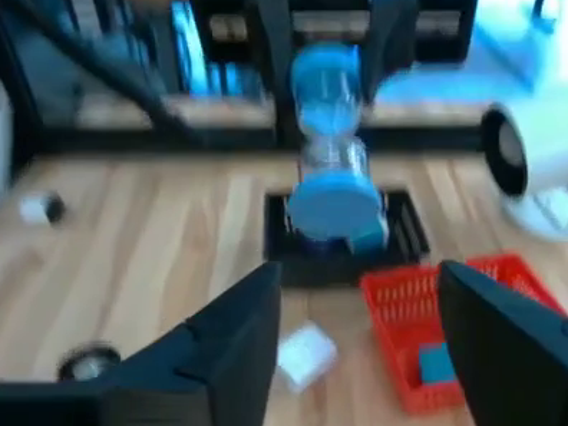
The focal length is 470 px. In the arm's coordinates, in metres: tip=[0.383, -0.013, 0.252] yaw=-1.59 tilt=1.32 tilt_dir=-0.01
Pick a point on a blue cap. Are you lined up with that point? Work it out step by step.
Blue cap: at (334, 201)
Spot straight below the gripper: below the picture
Offset right in the picture ≈ -0.007 m
Offset up in the picture ≈ 0.093 m
Picture right, in the arm's axes = (cos(yaw), sin(yaw)) = (cos(-1.59), sin(-1.59)) = (-0.019, -1.000)
Picture up, in the arm's axes = (-sin(yaw), cos(yaw)) = (1.000, -0.019)
Move = offset right × picture right + offset up × picture up = -0.007 × (-0.019, -1.000) + 0.093 × (1.000, -0.019) = (0.093, 0.005) m
Goal = tip + move = (0.383, -0.013) + (0.093, 0.005) = (0.476, -0.008) m
Length of the move = √(0.093² + 0.005²) = 0.093 m
Lined up (within 0.02 m)? 0.093 ≥ 0.02, so no
